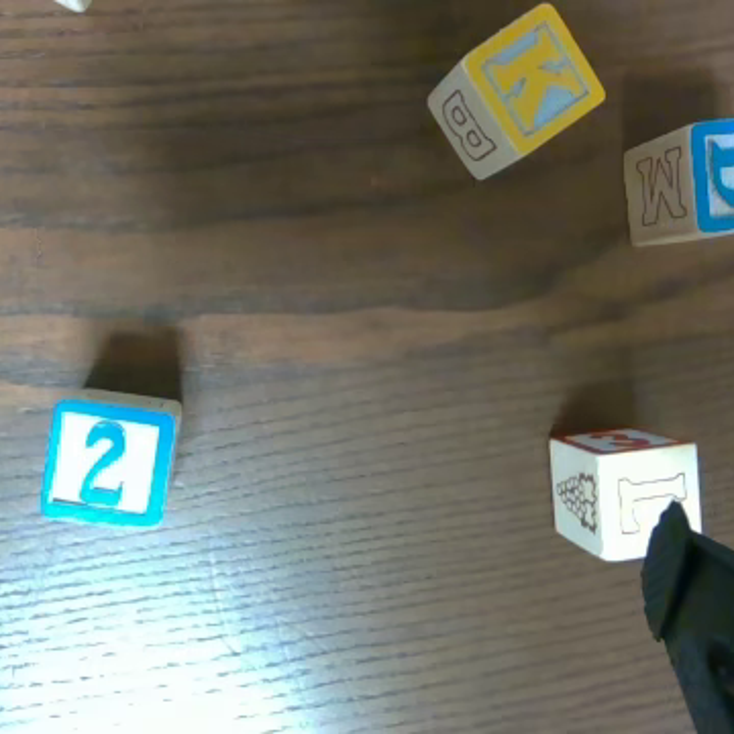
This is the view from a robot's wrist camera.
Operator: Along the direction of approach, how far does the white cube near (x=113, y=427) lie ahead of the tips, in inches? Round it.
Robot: Approx. 3 inches.
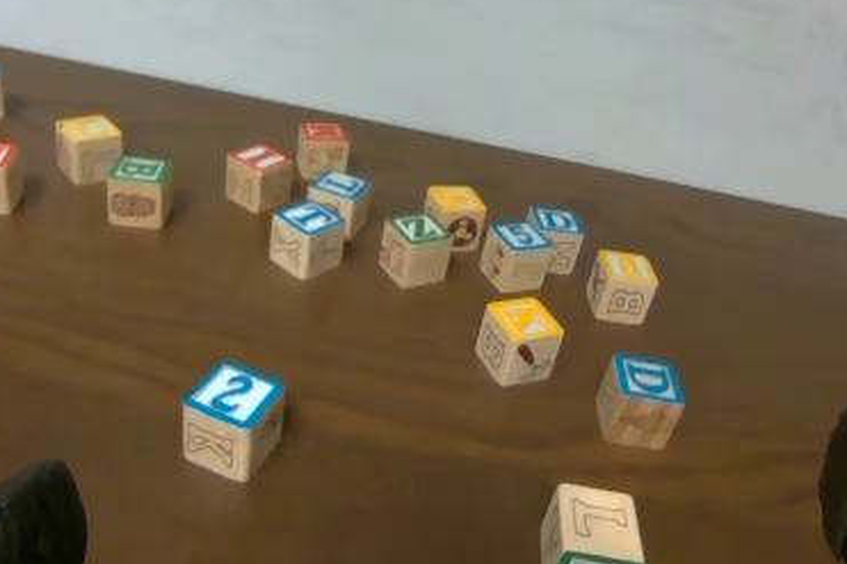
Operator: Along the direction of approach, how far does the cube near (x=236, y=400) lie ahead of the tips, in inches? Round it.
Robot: Approx. 6 inches.
